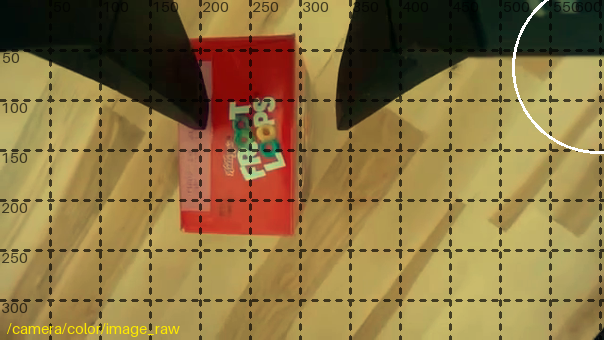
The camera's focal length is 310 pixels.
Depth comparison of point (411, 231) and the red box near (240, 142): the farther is point (411, 231).
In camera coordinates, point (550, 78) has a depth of 0.209 metres.
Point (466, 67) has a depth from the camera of 0.213 metres.
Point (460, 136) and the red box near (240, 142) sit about 0.175 metres from each other.
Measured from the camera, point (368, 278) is 0.233 metres away.
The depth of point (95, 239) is 0.247 metres.
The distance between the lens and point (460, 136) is 0.218 metres.
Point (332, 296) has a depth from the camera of 0.236 metres.
